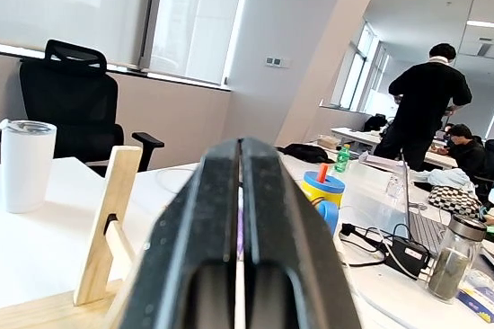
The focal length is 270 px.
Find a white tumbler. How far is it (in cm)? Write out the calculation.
Pixel: (27, 163)
Endpoints: (26, 120), (26, 212)
Apparent size = 212 - 120 = 92 px
Actual size ≈ 18.2 cm
Depth = focal length × actual size / apparent size = 270 × 18.2 / 92 = 53.4 cm
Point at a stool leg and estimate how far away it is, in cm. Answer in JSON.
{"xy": [110, 222], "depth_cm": 25.0}
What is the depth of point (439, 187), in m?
1.287
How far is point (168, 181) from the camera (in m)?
0.852
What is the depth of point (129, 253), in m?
0.226
